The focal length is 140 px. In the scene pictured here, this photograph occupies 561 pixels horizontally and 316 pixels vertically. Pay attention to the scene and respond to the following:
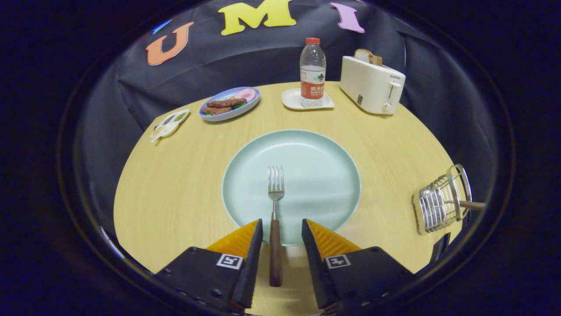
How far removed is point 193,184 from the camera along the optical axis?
23.5 cm

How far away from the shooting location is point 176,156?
0.963 ft

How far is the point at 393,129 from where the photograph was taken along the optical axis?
0.953 ft

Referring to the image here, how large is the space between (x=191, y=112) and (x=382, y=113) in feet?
2.223

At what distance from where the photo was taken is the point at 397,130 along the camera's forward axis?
28.9 cm

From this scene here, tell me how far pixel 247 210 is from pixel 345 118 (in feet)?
1.071

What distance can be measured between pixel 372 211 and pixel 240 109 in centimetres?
39.9

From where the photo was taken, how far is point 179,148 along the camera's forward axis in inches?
12.32

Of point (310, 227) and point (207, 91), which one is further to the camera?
point (207, 91)

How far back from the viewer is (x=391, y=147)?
0.255 meters

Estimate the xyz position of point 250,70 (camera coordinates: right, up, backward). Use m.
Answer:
(-0.162, 0.492, -0.520)

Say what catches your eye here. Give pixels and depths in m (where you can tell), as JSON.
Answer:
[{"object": "small white dish", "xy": [291, 100], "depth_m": 0.392}, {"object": "wire cutlery holder", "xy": [440, 204]}, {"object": "large pale green plate", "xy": [307, 153], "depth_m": 0.253}, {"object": "toaster", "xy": [373, 85], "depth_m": 0.250}, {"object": "fork", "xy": [275, 206], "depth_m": 0.186}, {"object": "water bottle", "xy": [312, 73]}]

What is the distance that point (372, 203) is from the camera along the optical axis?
0.607 feet

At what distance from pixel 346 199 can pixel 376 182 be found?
76 millimetres

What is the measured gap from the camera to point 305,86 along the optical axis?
30.4 centimetres

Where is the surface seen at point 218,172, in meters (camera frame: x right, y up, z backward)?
(-0.127, -0.026, -0.250)

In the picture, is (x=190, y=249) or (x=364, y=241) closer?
(x=190, y=249)

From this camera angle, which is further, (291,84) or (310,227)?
(291,84)
